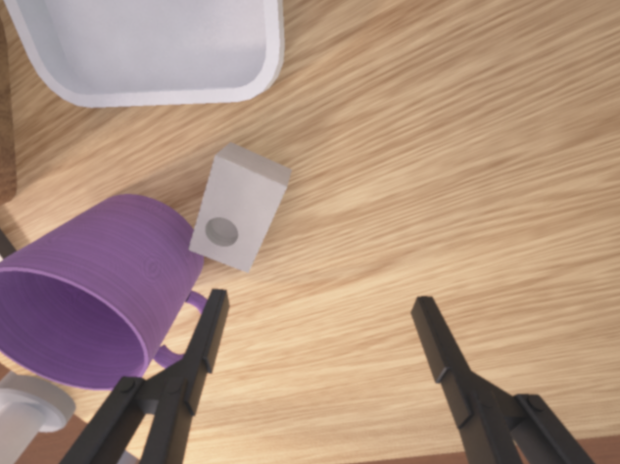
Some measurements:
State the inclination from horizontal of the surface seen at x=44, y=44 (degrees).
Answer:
Roughly 90 deg.
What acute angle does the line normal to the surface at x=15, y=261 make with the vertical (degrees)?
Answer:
Roughly 89 deg.
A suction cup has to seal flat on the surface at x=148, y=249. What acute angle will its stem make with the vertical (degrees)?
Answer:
Roughly 89 deg.
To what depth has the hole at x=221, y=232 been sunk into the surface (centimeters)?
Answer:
Roughly 1.1 centimetres.
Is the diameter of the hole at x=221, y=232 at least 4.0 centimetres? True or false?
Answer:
False.
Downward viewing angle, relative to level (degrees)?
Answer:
Roughly 60 deg.
